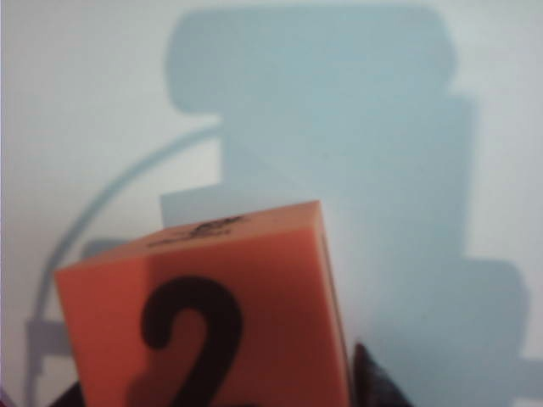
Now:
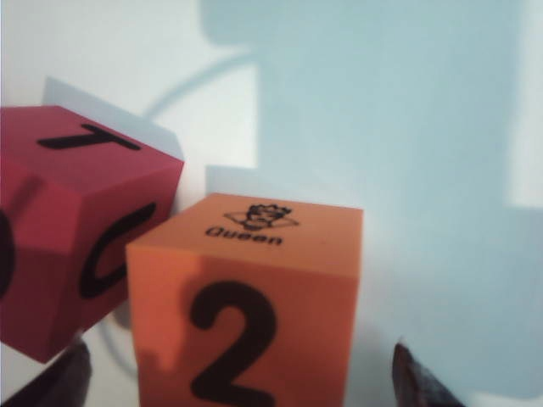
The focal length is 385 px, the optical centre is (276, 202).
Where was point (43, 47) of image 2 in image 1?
out of view
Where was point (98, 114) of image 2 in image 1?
out of view
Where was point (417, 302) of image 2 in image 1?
out of view
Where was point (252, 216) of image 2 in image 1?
moved
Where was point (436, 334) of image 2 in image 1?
out of view
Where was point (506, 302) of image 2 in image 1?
out of view
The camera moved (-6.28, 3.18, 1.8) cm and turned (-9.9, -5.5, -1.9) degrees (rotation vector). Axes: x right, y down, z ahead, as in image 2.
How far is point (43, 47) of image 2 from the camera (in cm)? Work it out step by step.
Match in image 1: out of view, so can't triangulate
Depth by eye ~ 13.7 cm
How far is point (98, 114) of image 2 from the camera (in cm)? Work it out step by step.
Match in image 1: out of view, so can't triangulate
Depth by eye ~ 13.9 cm
